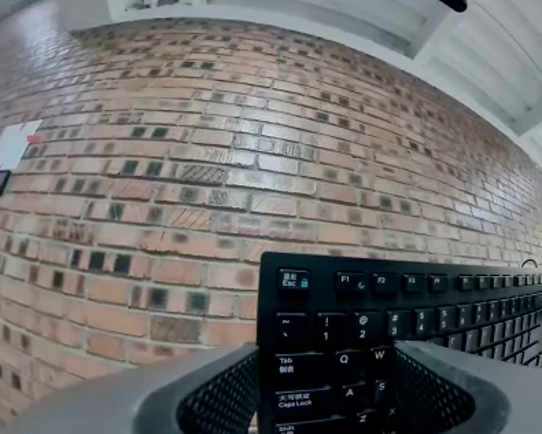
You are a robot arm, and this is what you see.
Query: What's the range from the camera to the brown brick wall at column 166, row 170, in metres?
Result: about 0.541 metres
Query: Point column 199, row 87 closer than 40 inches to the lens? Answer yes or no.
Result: yes
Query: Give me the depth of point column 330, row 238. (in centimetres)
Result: about 50.0 centimetres
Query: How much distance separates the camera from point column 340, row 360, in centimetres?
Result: about 7.4 centimetres
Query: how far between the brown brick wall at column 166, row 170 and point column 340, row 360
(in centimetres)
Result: about 58.3 centimetres
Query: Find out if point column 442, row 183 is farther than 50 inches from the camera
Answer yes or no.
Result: no
